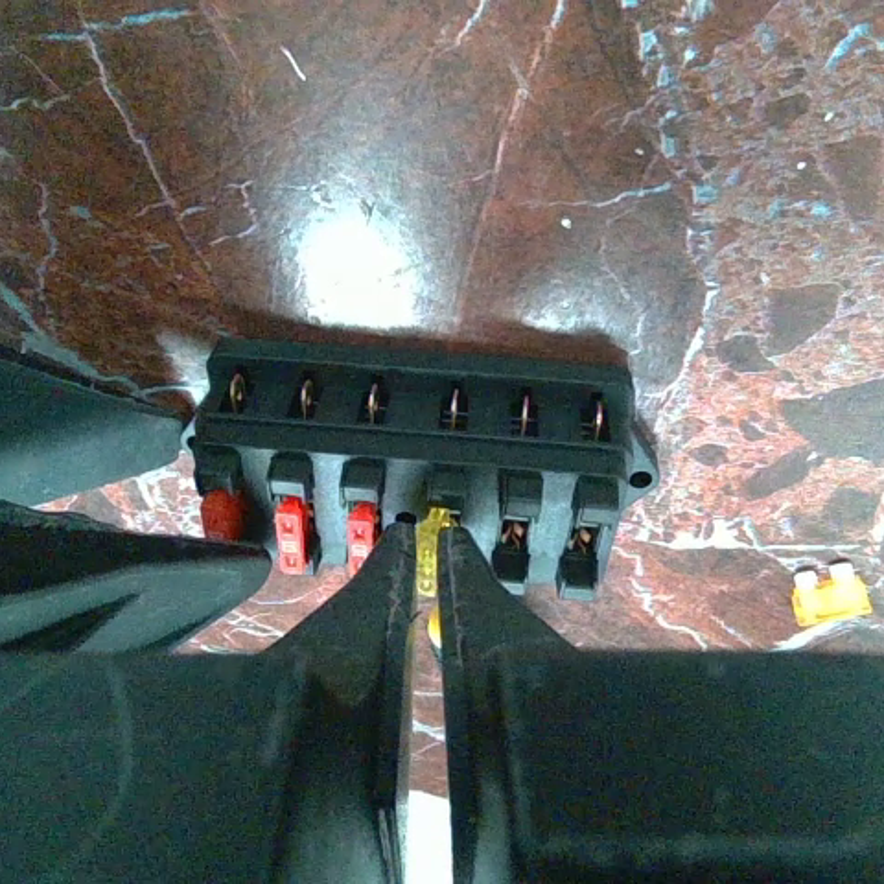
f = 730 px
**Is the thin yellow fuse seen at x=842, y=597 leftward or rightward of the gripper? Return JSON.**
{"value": "right"}

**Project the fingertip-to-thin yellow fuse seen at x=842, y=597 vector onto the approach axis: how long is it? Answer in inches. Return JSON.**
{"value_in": 0.4}

